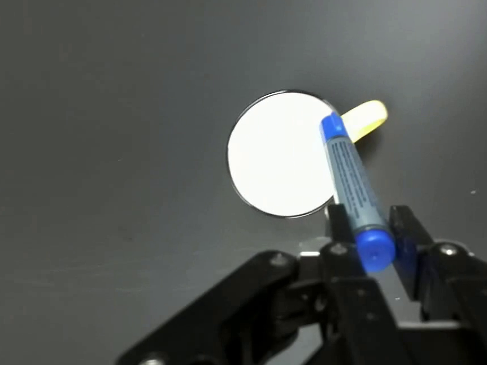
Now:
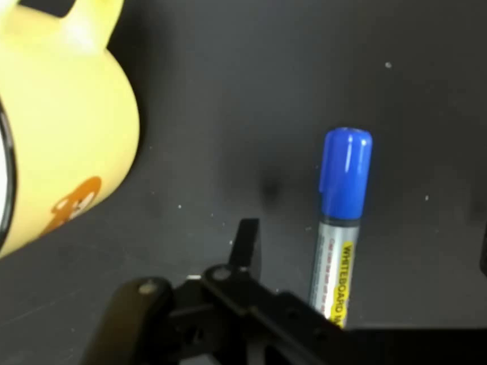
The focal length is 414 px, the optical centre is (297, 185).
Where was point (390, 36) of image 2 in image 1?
[472, 179]
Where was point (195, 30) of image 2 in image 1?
[385, 147]
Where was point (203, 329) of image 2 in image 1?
on the gripper
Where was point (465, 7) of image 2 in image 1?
out of view
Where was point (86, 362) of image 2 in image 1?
on the gripper
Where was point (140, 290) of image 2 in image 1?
on the gripper
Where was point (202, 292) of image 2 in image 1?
on the gripper
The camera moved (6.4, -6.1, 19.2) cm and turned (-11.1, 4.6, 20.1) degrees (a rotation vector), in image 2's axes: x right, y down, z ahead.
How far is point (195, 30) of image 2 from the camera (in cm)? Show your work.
Match in image 1: (385, 147)
Lens distortion: small
Without the rotation = (385, 147) rotated by (11.1, -4.6, -20.1) degrees = (321, 43)
Parallax in x = 321 - 195 = 126 px
Pixels from centre = 321 - 297 = 24 px
Depth = (focal length × move right - pixels from centre × move ahead) / parallax = (414 × 6.4 - 24 × 19.2) / 126 = (2649.6 - 460.8) / 126 = 2188.8 / 126 = 17.4 cm
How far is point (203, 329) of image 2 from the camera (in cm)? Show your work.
Match in image 1: it moves with the camera, so can't triangulate
Depth ≈ 11.4 cm
